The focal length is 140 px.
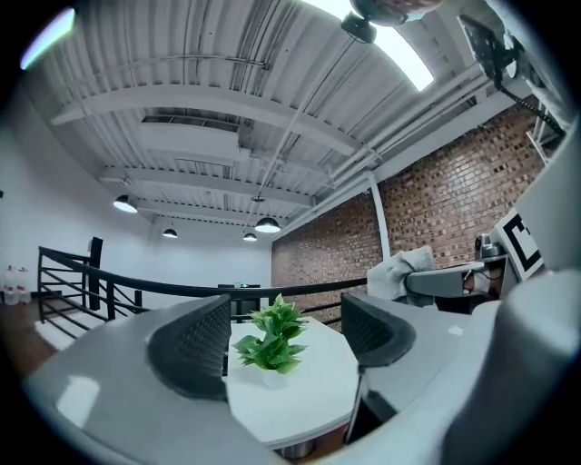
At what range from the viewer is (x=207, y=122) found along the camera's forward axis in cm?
130.6

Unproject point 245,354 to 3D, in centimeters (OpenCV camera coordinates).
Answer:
(-12.6, 35.2, 29.5)

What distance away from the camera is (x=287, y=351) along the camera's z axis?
30.4 cm

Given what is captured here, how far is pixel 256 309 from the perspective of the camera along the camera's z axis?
241.50 inches

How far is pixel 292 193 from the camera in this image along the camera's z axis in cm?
340.9

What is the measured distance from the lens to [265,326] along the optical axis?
13.66 inches

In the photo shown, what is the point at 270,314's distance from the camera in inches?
15.30

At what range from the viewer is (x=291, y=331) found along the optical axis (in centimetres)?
36.7

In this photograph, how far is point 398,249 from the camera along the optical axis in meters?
1.563

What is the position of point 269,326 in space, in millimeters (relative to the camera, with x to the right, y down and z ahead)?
(-62, 281, 346)

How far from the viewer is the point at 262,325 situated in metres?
0.352

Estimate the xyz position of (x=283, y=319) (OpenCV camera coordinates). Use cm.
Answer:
(-2.1, 27.4, 37.4)
